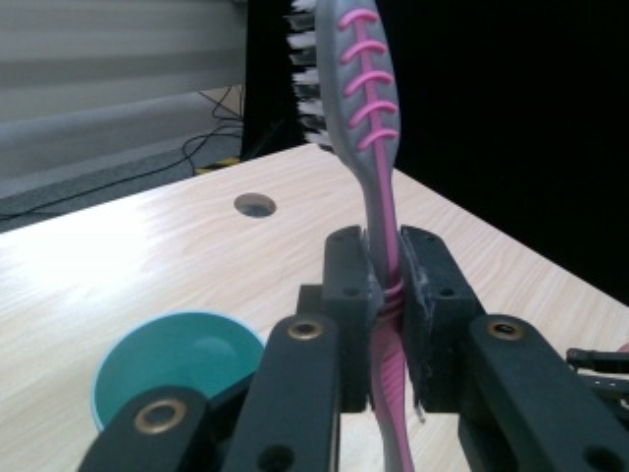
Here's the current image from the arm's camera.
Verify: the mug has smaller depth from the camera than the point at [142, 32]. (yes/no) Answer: Yes.
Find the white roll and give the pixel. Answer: I don't see a white roll.
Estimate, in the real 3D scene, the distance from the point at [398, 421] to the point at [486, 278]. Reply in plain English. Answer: Looks like 0.435 m.
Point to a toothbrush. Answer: [376, 177]
